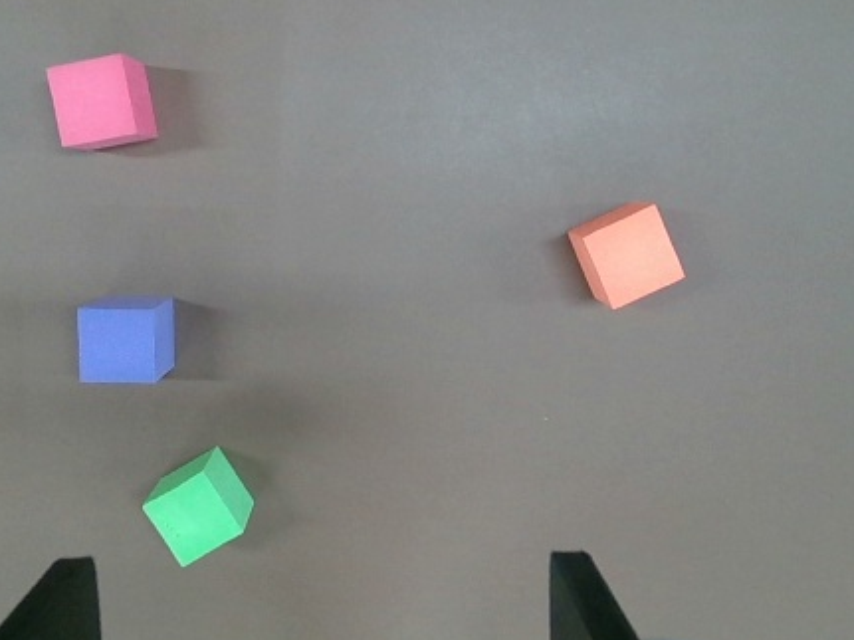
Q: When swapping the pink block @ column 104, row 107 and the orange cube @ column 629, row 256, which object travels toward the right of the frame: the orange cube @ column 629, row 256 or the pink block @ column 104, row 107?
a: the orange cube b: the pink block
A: b
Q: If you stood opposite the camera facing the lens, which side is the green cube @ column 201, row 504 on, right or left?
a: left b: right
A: b
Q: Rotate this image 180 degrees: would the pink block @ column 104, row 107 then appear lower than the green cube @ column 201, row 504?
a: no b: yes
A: b
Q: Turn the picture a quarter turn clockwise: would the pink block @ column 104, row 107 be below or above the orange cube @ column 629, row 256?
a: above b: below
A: a
